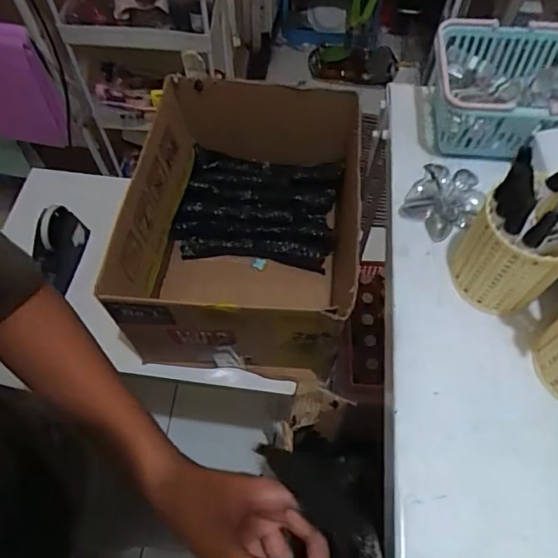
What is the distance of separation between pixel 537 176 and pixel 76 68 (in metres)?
1.072

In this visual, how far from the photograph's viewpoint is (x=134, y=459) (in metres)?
0.406

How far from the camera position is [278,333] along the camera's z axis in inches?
26.56

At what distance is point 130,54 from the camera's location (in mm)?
1259

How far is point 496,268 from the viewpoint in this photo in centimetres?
41.0

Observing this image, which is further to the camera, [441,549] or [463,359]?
[463,359]

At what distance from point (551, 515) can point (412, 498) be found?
10.4 cm

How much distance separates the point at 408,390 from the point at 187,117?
63.3 centimetres

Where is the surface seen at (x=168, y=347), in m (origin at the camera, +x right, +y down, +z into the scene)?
(-0.162, 0.100, 0.738)

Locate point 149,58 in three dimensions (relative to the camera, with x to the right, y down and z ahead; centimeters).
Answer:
(-31.9, -54.4, 123.7)

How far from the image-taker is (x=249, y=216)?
88.2 centimetres

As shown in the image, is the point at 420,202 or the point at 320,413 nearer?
the point at 420,202

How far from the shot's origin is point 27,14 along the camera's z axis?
1028 millimetres

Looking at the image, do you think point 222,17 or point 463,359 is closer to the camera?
point 463,359

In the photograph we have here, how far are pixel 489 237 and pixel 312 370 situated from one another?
0.460 meters

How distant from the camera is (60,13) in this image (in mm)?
1021

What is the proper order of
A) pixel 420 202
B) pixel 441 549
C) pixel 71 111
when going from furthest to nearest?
pixel 71 111 > pixel 420 202 > pixel 441 549

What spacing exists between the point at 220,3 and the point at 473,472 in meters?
1.239

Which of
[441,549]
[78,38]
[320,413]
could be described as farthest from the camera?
[78,38]

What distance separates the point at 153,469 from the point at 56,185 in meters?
0.766

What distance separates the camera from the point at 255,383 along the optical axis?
81.8 centimetres

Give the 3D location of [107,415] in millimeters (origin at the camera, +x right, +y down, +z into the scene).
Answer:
(-145, 115, 425)

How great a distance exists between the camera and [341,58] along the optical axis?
6.886 ft
